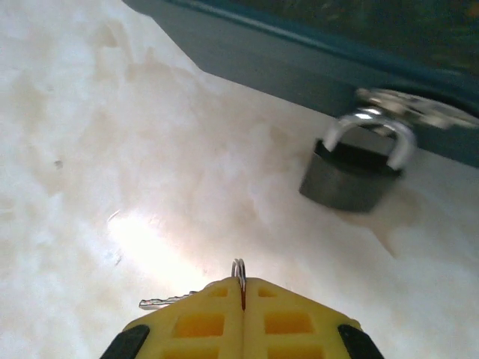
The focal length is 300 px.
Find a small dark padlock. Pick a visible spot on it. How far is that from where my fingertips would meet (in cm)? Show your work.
Where the fingertips would meet: at (241, 293), depth ≈ 9.3 cm
Small dark padlock: at (348, 177), depth ≈ 10.3 cm
Forward = object depth - fingertip depth = 10.3 - 9.3 = 1.0 cm
Right of the fingertips ≈ 3.8 cm
Down from the fingertips ≈ -3.7 cm
Straight-line distance = √(forward² + right² + down²) = √(1.0² + 3.8² + (-3.7)²) = 5.4 cm
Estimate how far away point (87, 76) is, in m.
0.146
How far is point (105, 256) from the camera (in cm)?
15.1
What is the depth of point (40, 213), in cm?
15.5
